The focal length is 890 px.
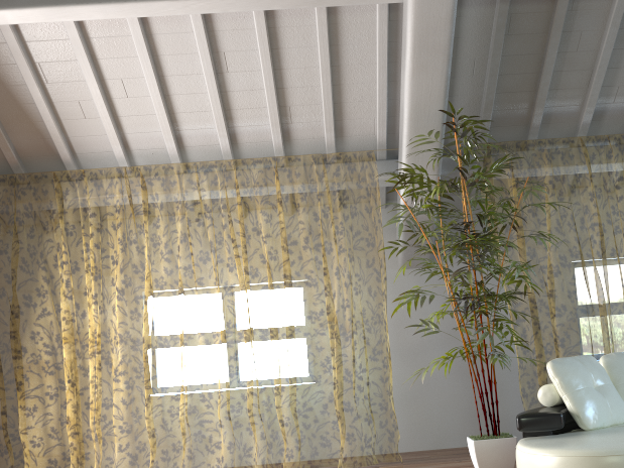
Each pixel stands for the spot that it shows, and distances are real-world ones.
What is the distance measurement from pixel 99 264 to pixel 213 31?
10117 mm

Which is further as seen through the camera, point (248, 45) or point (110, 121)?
point (110, 121)

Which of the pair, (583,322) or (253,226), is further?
(253,226)

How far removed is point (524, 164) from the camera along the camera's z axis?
508 inches

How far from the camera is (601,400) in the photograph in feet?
15.8

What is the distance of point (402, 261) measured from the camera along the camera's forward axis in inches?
316

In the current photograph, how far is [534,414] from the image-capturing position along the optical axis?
457 cm

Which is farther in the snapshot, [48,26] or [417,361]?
[417,361]

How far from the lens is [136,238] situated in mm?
15962

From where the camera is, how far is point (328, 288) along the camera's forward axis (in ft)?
66.9

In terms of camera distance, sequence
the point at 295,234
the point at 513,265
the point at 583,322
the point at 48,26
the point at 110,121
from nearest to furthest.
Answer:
the point at 513,265 < the point at 48,26 < the point at 110,121 < the point at 583,322 < the point at 295,234

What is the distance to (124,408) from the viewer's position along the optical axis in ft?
50.4

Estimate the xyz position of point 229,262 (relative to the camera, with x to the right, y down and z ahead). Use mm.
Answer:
(-1354, 480, 14939)

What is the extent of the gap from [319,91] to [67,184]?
10.3 m

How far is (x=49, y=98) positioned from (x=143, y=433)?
9425mm

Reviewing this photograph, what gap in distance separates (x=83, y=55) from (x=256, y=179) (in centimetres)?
818

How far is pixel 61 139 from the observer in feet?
23.9

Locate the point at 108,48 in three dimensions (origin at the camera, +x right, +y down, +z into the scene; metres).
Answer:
(-1.44, -1.31, 6.59)

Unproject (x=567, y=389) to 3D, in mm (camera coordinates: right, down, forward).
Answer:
(1400, 855, 4786)

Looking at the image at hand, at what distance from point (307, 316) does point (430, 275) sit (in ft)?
25.8

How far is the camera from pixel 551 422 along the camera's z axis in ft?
14.9

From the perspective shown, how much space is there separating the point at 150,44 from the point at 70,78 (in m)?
0.70

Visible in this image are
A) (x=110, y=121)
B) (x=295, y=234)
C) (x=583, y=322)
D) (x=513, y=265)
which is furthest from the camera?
(x=295, y=234)
